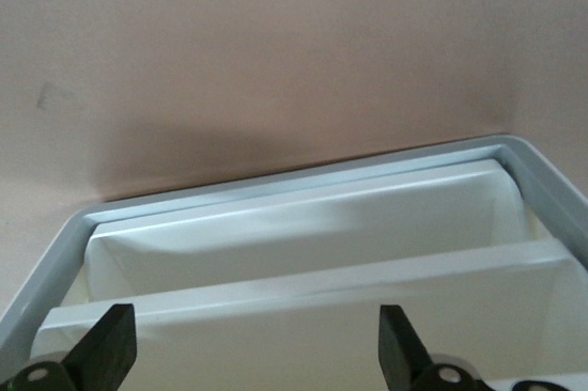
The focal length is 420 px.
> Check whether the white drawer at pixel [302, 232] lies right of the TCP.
Yes
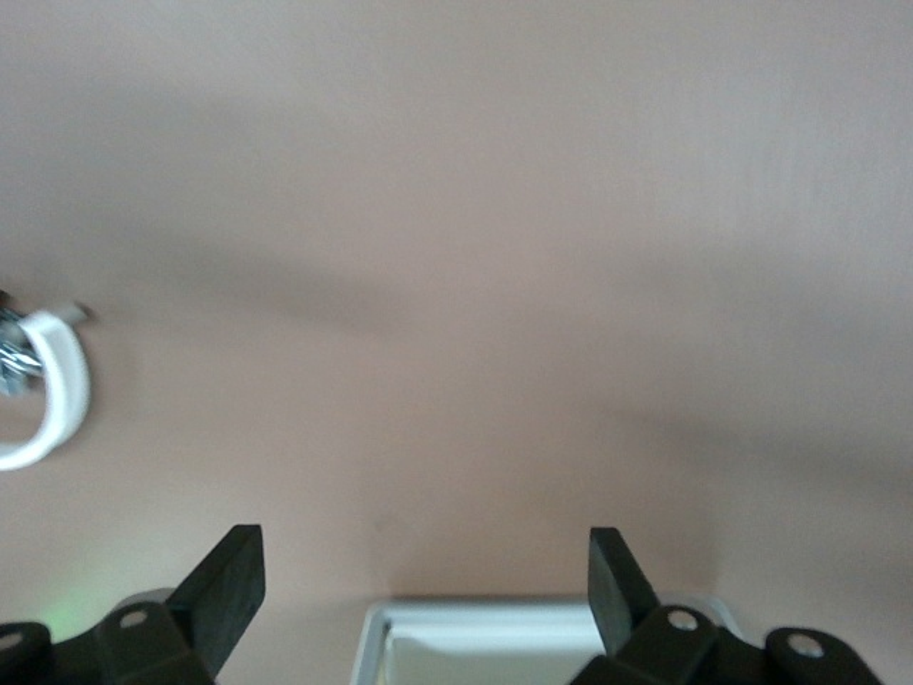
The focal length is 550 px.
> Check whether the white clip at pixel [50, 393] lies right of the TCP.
No
